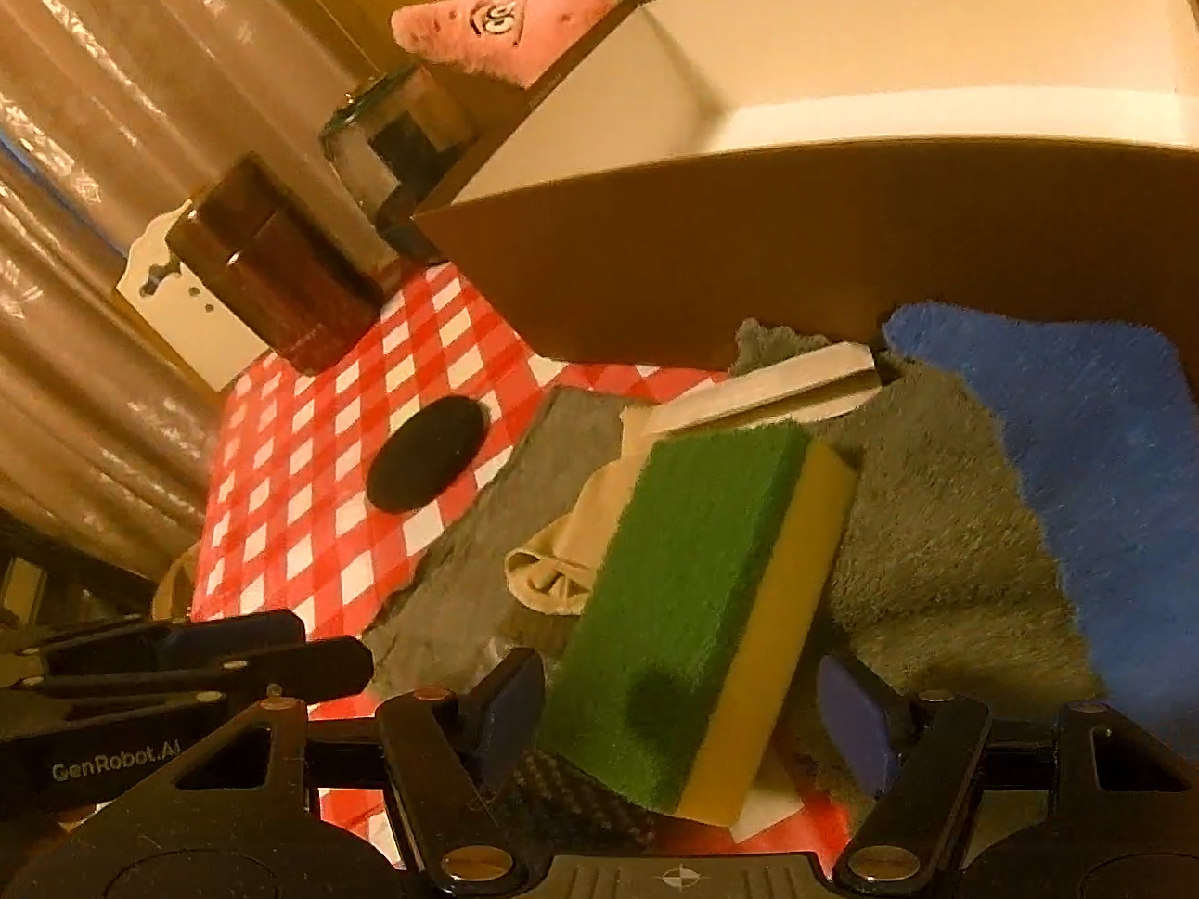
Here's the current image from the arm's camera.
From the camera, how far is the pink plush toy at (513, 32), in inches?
Around 17.6 in
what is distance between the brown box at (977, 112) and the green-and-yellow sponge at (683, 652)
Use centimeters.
Around 34.8 cm
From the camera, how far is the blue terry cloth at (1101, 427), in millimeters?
Around 157 mm
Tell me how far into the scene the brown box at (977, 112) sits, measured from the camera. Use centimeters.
Around 33.0 cm
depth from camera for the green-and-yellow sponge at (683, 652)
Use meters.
Around 0.174 m
